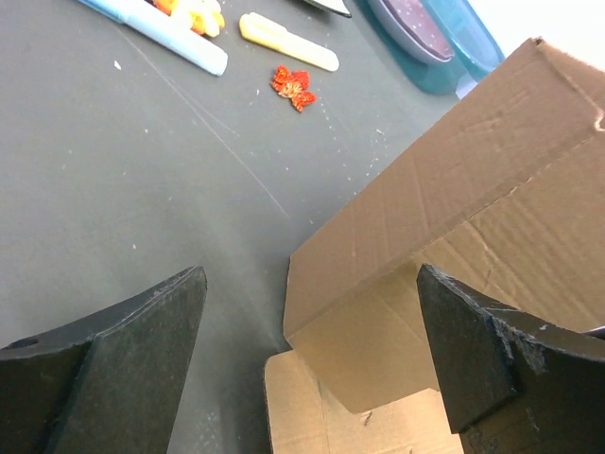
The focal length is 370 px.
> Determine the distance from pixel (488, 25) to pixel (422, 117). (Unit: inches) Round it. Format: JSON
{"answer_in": 12}
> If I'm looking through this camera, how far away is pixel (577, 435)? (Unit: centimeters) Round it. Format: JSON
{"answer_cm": 6}
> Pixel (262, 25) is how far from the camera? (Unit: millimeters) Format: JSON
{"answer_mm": 336}
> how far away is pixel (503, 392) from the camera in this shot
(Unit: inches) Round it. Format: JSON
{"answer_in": 3}
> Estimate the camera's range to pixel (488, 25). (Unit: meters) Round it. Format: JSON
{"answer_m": 0.65}
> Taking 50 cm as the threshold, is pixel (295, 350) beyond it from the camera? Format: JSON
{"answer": false}
